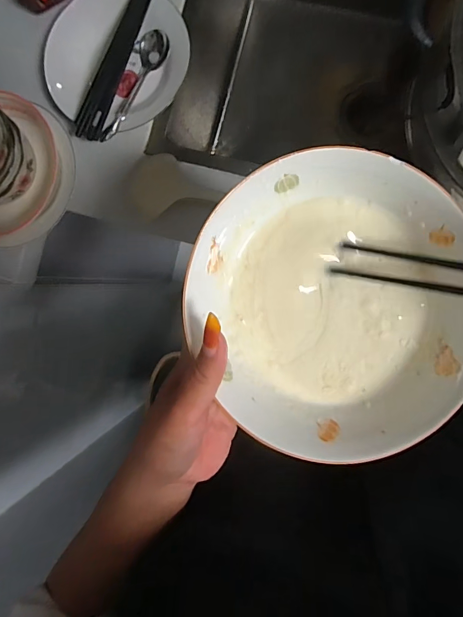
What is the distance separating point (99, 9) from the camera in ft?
1.734

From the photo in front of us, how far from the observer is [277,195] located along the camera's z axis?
246 mm

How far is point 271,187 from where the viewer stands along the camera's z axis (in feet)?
0.777

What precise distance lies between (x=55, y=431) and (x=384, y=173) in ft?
2.477

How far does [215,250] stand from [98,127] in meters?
0.364

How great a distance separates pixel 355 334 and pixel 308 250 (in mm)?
65

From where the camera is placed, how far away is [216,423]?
0.891 feet

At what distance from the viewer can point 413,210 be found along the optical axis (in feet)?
0.779

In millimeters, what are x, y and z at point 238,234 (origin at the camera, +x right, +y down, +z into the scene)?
(5, -50, 255)

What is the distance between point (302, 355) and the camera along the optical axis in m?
0.270

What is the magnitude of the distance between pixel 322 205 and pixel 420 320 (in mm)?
100

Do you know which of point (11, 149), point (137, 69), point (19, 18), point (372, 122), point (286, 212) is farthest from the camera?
point (372, 122)

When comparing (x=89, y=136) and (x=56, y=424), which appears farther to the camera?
(x=56, y=424)

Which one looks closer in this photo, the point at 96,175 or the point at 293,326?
the point at 293,326

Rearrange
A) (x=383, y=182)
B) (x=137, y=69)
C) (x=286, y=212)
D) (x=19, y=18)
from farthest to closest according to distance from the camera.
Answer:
(x=19, y=18)
(x=137, y=69)
(x=286, y=212)
(x=383, y=182)

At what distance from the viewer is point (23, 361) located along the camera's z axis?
680mm

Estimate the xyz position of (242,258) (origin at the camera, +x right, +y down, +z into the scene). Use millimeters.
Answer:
(8, -35, 264)

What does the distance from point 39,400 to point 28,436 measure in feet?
0.196

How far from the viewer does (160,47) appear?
49.4cm

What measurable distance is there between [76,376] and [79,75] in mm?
537

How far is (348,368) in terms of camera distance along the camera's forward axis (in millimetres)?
267

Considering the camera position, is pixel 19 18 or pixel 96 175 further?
pixel 19 18

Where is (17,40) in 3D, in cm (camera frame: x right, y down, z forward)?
(-31.4, -39.5, 55.6)
